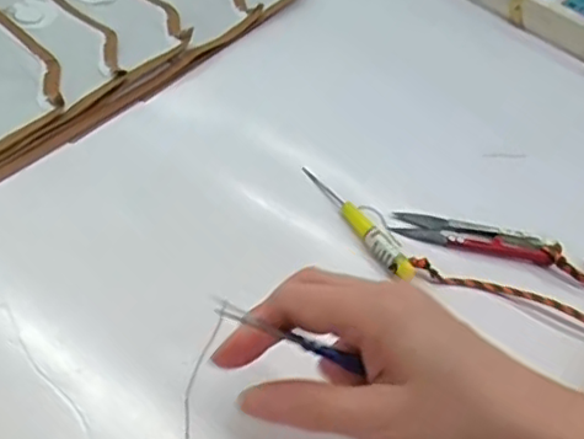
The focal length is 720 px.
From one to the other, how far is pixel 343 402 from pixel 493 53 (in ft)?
1.403

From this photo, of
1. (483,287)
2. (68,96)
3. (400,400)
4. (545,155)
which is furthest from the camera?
(545,155)

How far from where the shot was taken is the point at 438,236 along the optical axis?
1.437 feet

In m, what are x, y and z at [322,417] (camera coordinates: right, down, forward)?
(0.012, 0.075, 0.271)

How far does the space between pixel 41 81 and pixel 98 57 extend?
46 millimetres

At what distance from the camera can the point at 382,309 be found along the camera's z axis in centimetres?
27.3

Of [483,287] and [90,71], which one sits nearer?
[483,287]

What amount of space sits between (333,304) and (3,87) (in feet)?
1.049

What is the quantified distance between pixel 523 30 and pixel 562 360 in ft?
1.068

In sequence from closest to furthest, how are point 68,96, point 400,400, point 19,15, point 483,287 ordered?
point 400,400 < point 483,287 < point 68,96 < point 19,15

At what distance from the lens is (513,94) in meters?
0.607

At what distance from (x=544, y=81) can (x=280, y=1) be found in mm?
230

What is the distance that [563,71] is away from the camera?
1.942ft

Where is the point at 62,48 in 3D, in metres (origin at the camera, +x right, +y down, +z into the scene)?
(-0.166, -0.123, 0.519)

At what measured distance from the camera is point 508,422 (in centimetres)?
25.5

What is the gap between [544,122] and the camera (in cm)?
59.5

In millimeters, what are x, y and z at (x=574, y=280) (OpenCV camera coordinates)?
(166, 36, 423)

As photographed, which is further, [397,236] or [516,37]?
[516,37]

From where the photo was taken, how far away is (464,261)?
43.5cm

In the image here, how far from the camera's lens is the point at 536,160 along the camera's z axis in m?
0.599

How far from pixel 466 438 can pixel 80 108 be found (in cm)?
34.0

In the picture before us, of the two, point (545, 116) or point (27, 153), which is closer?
point (27, 153)

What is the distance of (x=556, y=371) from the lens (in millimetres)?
414
